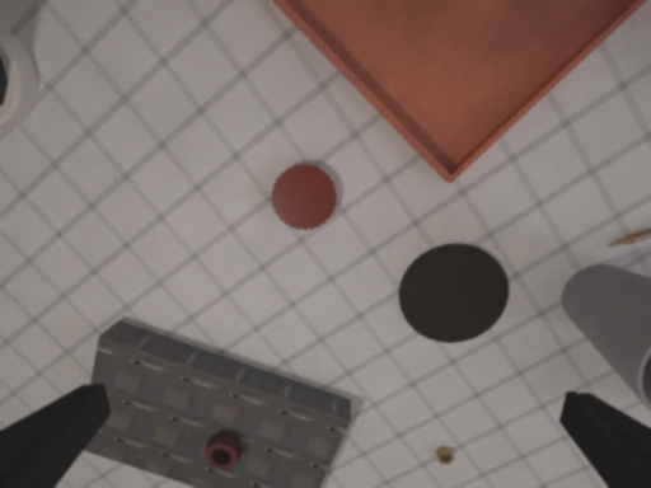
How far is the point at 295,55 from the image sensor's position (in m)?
0.298

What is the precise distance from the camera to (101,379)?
0.363 metres

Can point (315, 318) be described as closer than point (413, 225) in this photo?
No

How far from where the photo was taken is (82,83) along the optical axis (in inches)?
12.41

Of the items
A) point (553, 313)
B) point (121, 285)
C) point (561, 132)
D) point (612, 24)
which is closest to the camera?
point (612, 24)

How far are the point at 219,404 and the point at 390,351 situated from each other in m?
0.180

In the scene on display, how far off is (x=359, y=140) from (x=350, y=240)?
90 millimetres

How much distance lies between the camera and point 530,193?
31.6 cm

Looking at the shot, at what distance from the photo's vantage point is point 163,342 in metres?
0.371

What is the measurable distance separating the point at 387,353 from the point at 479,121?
0.234 metres

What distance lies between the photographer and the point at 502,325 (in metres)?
0.353

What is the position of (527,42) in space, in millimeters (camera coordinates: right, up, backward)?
(156, 156, -282)

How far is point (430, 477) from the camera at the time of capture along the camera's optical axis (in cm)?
41.2

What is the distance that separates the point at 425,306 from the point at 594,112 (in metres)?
0.214

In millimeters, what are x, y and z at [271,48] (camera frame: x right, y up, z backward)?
(-44, 160, -298)

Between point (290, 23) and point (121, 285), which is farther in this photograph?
point (121, 285)

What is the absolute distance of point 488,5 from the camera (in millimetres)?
276
